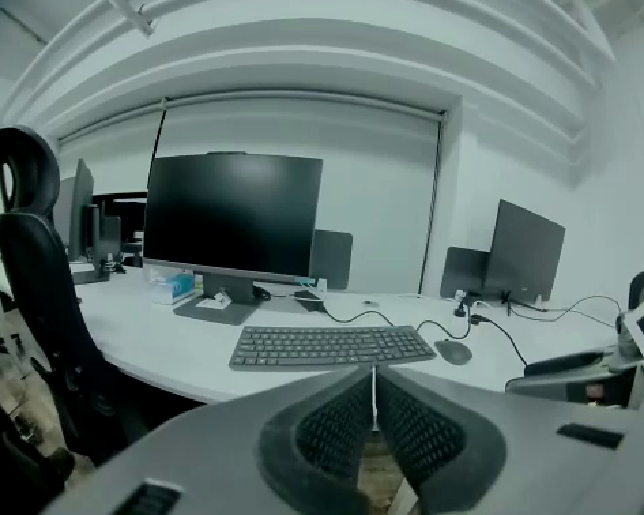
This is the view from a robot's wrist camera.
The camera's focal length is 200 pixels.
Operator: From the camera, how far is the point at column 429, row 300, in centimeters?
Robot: 78.4 cm or so.
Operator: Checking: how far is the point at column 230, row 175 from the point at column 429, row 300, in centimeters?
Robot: Best guess: 84.7 cm.
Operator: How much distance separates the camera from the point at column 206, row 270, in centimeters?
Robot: 55.1 cm from the camera.
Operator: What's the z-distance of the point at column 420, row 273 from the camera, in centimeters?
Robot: I'd say 104.9 cm.
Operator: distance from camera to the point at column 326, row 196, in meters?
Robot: Roughly 1.061 m from the viewpoint.
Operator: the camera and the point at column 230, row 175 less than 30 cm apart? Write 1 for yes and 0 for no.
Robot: 0
